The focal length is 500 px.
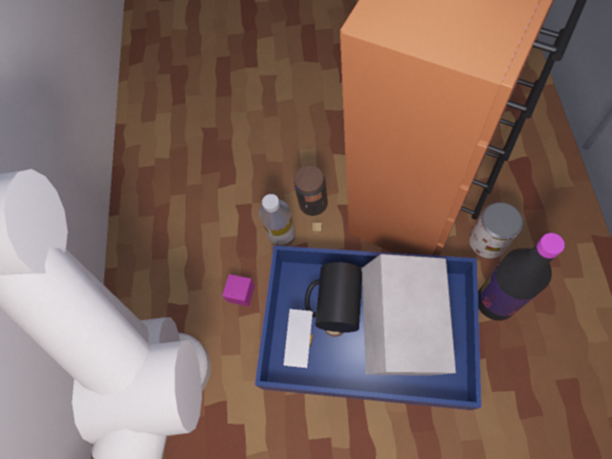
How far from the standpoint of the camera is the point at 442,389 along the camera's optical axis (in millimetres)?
899

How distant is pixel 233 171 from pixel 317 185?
0.25 m

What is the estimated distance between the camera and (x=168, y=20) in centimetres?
133.0

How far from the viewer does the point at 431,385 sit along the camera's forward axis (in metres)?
0.90

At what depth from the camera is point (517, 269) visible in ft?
2.48

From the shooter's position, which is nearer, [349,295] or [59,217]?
[59,217]

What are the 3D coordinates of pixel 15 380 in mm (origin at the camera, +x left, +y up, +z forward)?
(428, -222, 734)

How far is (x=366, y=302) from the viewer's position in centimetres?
86.8

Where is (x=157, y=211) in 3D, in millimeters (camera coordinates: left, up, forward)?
(330, 39, 1103)

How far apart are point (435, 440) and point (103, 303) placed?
0.63 m

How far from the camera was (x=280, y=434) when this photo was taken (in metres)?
0.90

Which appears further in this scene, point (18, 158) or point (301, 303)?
point (301, 303)

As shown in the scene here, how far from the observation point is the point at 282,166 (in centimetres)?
111.8

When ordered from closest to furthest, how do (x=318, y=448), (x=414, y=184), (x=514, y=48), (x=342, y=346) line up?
(x=514, y=48) → (x=414, y=184) → (x=318, y=448) → (x=342, y=346)

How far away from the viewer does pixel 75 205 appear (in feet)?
3.18

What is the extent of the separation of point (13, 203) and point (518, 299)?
2.354 ft

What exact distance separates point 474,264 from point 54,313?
70.1 centimetres
